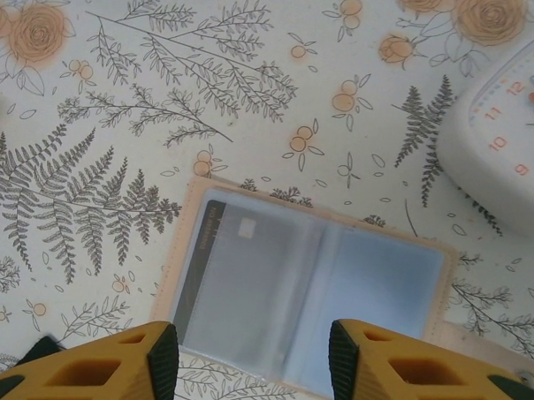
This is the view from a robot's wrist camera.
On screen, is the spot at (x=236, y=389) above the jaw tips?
no
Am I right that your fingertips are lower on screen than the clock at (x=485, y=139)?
yes
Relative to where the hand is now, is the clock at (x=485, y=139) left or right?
right
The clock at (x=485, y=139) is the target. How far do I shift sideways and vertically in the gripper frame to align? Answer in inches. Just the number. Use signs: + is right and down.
(4.5, -1.1)
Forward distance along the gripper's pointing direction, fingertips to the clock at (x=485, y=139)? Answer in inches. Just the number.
3.9
